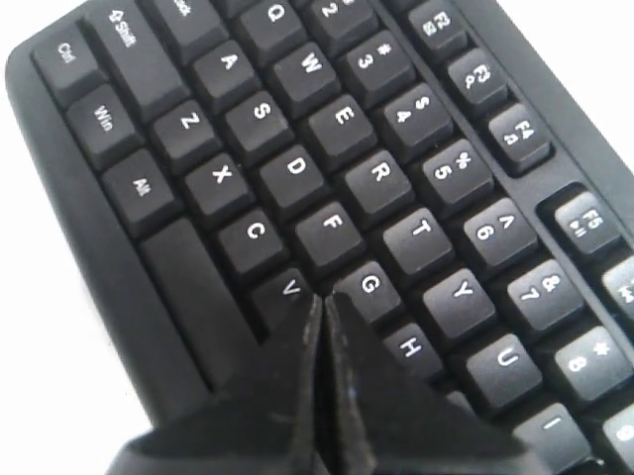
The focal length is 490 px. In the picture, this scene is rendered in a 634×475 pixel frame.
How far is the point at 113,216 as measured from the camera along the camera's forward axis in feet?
0.465

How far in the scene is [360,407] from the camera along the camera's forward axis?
67mm

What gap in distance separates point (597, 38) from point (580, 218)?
0.220ft

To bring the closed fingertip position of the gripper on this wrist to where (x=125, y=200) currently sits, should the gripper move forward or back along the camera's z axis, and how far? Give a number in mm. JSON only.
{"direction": "forward", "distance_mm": 20}

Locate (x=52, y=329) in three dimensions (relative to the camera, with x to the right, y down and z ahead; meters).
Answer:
(-0.081, 0.034, 0.152)

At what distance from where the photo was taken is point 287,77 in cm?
13.9

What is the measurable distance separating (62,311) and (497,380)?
12.7 cm

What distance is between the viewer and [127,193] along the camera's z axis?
0.140 metres

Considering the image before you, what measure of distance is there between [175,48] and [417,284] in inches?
3.84

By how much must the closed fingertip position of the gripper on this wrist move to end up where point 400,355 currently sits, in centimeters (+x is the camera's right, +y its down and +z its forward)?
(2.0, 0.1, 0.4)

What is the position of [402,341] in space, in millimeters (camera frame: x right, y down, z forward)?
(22, 32, 125)

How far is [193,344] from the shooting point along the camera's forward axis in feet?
0.433

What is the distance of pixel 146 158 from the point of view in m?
0.140

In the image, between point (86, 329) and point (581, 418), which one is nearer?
point (581, 418)

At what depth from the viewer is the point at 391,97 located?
0.137m

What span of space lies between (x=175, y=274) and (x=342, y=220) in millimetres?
48

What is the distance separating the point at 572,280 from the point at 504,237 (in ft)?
0.064

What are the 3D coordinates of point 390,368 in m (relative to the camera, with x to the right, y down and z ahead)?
(0.012, 0.025, 0.081)

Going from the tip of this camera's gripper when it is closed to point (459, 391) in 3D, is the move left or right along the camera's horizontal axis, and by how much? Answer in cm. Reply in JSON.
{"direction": "right", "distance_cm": 3.4}

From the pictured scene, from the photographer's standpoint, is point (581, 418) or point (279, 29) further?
point (279, 29)

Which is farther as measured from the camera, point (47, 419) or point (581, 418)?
point (47, 419)

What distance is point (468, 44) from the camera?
137 millimetres

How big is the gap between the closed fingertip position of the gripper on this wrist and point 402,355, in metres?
0.021

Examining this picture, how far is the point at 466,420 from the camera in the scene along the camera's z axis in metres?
0.064

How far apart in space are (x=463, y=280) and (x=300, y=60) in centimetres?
7.6
